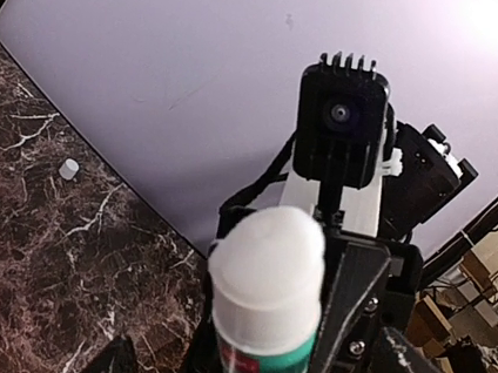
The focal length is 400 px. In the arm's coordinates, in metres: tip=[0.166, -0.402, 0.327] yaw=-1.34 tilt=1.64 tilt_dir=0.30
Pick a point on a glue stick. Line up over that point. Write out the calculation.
Glue stick: pixel (266, 268)
Where the gripper would land: (229, 371)
Offset right in the picture ~ -0.025 m (measured in the arm's xy plane; from this camera angle, the point appears right of the landing spot)
Offset up in the picture ~ -0.013 m (measured in the arm's xy plane; from this camera angle, the point appears above the landing spot)
Picture right, in the arm's axes = (cos(yaw), sin(yaw)) = (cos(-1.34), sin(-1.34)) = (0.229, -0.973)
Picture up, in the arm's axes = (-sin(yaw), cos(yaw)) = (0.973, 0.229)
Move = offset right * picture right + offset up * picture up = -0.025 * (0.229, -0.973) + (-0.013) * (0.973, 0.229) = (-0.018, 0.021) m
Goal = tip + move = (0.166, -0.402) + (-0.018, 0.021) = (0.148, -0.381) m
Length of the move = sqrt((-0.018)**2 + 0.021**2) = 0.028 m
Already lined up (within 0.02 m)? 0.028 >= 0.02, so no
